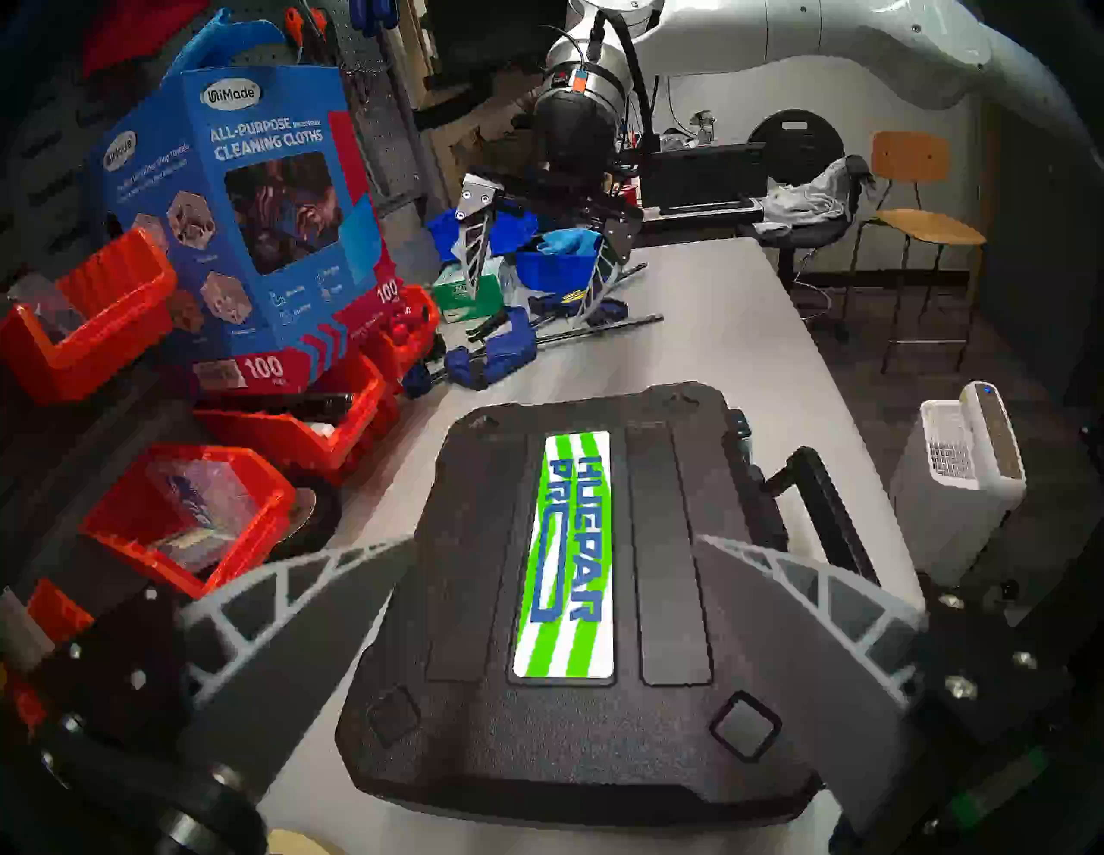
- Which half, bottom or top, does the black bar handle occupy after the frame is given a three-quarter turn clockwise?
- Top
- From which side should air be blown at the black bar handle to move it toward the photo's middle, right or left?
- Right
